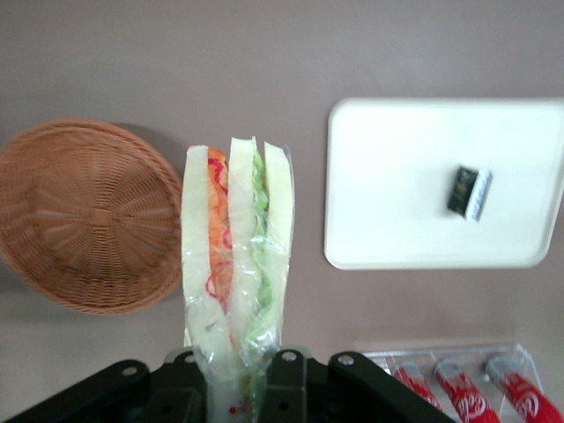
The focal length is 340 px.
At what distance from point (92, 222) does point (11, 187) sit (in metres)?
0.113

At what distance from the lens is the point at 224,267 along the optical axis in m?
0.144

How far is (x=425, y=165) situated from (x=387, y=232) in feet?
0.397

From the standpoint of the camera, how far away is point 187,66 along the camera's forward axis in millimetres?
480

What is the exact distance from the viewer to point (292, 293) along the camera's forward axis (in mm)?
589

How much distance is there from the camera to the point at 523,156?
1.752 feet

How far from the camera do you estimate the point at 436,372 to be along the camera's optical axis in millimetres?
630

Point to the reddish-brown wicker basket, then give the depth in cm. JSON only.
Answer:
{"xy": [84, 216], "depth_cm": 52.5}

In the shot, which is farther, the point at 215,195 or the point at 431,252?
the point at 431,252

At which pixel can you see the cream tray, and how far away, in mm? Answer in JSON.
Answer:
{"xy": [397, 176], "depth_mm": 535}

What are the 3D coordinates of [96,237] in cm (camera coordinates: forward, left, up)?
(53.5, 29.6, -3.4)

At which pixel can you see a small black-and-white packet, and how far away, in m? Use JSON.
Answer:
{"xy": [468, 191], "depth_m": 0.501}

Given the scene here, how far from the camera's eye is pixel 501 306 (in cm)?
61.2

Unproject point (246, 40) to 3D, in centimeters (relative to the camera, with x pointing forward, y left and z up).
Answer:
(47.4, 5.3, 24.5)

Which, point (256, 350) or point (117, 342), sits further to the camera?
point (117, 342)

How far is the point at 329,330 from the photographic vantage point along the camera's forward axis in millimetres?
613

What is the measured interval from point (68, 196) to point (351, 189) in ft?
1.424

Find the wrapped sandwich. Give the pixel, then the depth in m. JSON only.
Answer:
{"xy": [236, 264], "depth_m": 0.145}

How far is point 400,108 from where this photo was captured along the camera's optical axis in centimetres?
50.7

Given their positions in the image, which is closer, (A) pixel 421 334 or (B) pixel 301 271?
(B) pixel 301 271

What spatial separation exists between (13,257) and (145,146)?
10.61 inches
